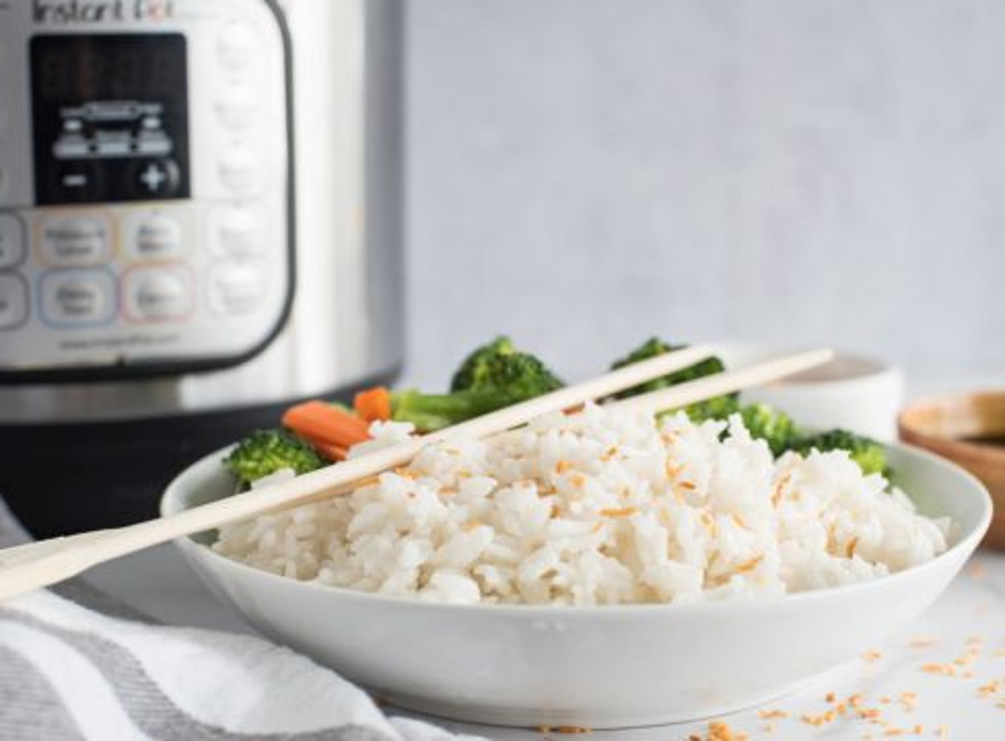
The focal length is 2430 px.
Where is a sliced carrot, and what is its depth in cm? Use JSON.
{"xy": [326, 425], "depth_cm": 65.4}
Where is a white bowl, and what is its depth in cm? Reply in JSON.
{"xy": [587, 639], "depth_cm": 52.8}
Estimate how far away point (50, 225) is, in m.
0.680
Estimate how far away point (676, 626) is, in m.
0.528
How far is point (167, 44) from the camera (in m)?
0.682
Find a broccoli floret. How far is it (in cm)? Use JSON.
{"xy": [478, 387], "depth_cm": 69.8}
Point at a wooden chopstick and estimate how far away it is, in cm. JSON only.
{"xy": [723, 383], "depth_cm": 65.0}
